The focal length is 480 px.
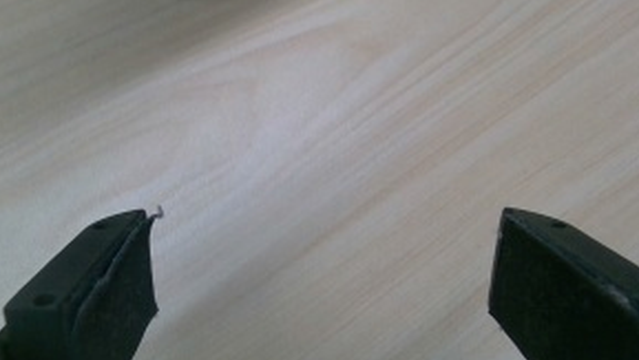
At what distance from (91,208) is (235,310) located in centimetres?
5.7

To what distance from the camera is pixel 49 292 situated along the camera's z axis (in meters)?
0.062

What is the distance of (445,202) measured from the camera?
0.593ft

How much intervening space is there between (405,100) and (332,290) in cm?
8.0

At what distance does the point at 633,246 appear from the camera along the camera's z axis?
0.193 metres

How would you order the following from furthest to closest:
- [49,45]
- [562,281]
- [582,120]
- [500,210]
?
[582,120] → [500,210] → [49,45] → [562,281]

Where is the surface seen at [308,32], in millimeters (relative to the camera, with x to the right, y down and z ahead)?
(-5, -58, 192)

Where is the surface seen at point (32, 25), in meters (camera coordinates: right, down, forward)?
(-0.103, -0.056, 0.165)

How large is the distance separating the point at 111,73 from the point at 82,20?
24mm

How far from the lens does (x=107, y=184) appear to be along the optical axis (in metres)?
0.153

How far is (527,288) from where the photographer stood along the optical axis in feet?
0.290

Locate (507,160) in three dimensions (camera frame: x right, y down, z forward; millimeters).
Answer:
(72, -7, 193)

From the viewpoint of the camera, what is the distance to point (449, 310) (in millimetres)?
167

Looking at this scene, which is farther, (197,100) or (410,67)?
(410,67)

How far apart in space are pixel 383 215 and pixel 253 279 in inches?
2.05

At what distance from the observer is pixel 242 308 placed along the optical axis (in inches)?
5.93

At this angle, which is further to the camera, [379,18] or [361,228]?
[379,18]

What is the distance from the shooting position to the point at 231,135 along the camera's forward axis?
0.169 metres

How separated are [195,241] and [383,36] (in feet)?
0.367

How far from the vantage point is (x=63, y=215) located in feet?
0.480

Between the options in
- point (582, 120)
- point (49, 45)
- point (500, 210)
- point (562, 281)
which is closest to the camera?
point (562, 281)

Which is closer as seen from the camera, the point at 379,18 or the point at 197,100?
the point at 197,100

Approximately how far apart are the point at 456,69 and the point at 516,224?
0.408 feet
